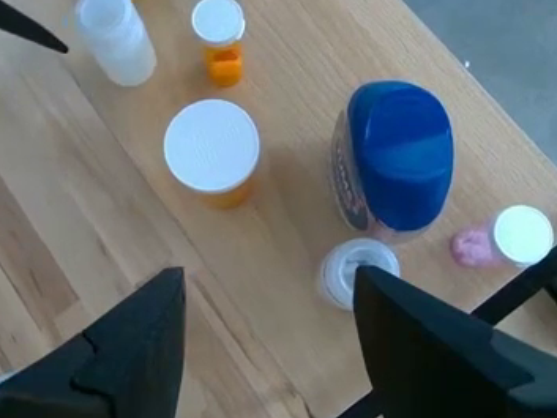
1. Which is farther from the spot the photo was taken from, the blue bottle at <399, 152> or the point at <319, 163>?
The point at <319, 163> is more distant.
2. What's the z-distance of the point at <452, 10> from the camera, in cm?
Around 143.0 cm.
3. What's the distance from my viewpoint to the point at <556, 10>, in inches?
Around 56.9 in.
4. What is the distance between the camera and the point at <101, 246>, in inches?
About 17.3 in from the camera.
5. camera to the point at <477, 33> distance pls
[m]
It's 1.419 m away.
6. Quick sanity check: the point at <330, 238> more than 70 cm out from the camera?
no
